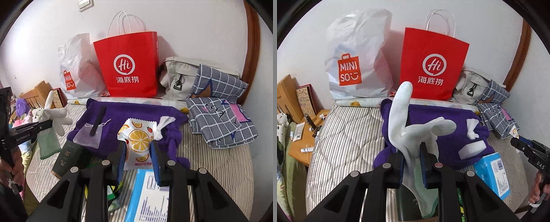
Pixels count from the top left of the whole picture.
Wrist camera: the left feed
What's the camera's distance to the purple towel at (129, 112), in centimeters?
Around 38.5 centimeters.
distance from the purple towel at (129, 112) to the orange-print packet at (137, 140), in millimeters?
Around 281 millimeters.
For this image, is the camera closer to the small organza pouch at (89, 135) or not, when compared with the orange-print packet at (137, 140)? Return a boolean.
False
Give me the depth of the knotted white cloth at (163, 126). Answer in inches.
Around 11.8 inches.
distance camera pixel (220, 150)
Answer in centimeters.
Around 24.6 centimeters.
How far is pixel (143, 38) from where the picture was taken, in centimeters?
Around 27.4 centimeters.
